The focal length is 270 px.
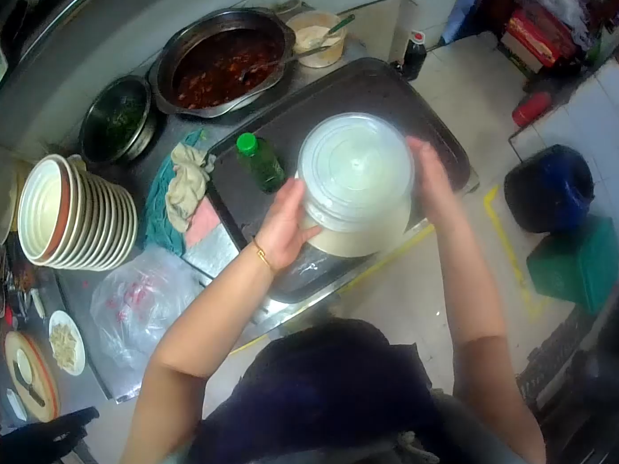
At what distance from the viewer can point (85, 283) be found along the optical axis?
58.6 cm

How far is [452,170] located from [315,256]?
1.217 ft

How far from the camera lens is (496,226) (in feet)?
4.071

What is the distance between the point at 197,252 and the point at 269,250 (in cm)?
29.5

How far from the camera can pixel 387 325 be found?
1.287 metres

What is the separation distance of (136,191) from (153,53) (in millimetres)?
413

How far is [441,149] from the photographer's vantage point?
21.89 inches

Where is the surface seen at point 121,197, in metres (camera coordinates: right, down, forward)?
(-0.402, -0.074, 0.483)

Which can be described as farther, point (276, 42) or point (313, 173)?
point (276, 42)

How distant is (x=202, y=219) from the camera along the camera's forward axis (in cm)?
58.3

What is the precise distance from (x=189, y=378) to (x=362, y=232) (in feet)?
1.307

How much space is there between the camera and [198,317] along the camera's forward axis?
0.311 metres

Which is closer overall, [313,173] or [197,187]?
[313,173]

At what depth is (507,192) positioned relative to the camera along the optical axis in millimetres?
1298

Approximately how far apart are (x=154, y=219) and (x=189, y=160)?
165mm

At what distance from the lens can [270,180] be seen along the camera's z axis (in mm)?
512

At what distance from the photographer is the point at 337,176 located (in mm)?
394

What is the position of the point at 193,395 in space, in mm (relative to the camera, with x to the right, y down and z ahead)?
(-142, 211, 280)

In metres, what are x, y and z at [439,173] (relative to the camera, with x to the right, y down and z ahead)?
(0.189, -0.083, 0.359)

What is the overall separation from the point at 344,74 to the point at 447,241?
1.541 feet
